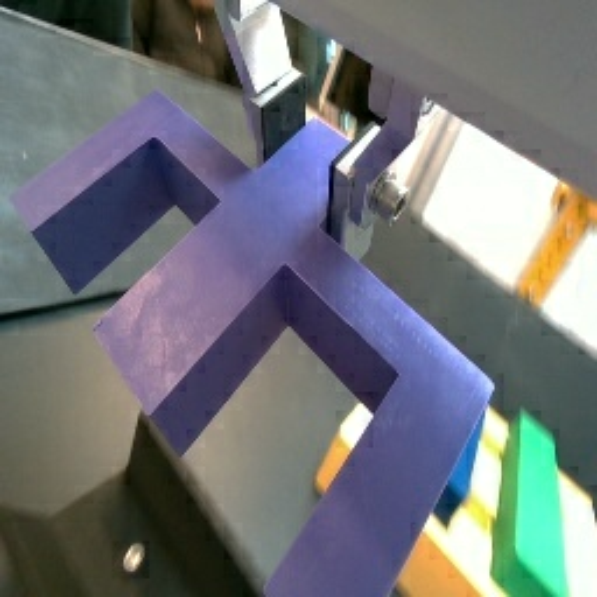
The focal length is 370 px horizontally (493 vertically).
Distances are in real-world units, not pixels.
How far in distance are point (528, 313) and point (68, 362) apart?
0.55m

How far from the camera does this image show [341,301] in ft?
0.34

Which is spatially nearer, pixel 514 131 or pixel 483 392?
pixel 514 131

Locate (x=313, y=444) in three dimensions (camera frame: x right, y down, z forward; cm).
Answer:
(2.2, 11.0, 36.3)

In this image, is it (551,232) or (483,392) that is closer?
(483,392)

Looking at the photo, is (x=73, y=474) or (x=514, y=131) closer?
(x=514, y=131)

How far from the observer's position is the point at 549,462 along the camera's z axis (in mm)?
365

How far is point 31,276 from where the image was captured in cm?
31.1

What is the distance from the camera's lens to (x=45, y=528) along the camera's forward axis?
20.5cm

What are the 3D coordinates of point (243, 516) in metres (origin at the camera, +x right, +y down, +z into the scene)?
(-0.037, 0.126, 0.278)

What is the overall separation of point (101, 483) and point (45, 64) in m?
0.30

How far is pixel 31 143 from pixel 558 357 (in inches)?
24.89

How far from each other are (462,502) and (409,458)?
22.7 centimetres

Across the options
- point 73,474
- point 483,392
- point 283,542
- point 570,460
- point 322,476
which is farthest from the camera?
point 570,460

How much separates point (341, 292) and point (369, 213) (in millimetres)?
23

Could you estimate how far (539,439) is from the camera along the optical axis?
392mm

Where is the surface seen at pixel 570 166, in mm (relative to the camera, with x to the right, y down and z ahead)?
(45, -16, 58)

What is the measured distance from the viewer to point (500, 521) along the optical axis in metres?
0.30

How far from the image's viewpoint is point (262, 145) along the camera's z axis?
0.13 m

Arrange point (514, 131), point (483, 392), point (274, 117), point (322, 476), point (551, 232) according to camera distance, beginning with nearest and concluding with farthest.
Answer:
point (514, 131) < point (483, 392) < point (274, 117) < point (322, 476) < point (551, 232)

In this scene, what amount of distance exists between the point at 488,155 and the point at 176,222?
18.68 inches

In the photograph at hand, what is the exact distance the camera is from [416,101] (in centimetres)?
9.3

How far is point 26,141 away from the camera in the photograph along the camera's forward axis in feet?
1.06
